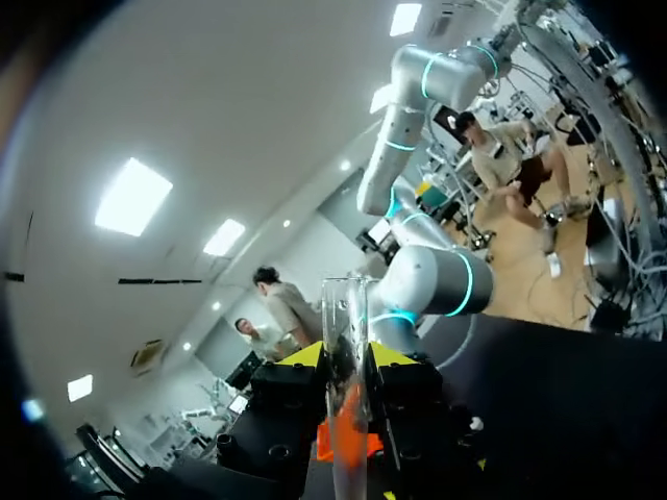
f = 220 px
Estimate the real-world distance between pixel [329, 252] and pixel [291, 169].
about 8.4 feet
Estimate the distance between the camera and pixel [304, 109].
about 7.1 feet
closest to cam between pixel [329, 252] and pixel [476, 232]?
pixel [476, 232]
Tell me which of pixel [291, 169] and pixel [278, 251] is more distant from the lens.
pixel [278, 251]
Distance from camera: which is greater, pixel [421, 80] or pixel [219, 269]?
pixel [219, 269]
Please estimate how far pixel [304, 109] lies from pixel [219, 269].
about 9.5 feet
